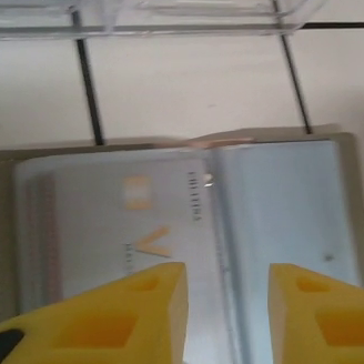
fingertip plane to the silver card located at 130,226 ... 4.8 cm
the silver card located at 130,226 sideways correction ... left by 3.3 cm
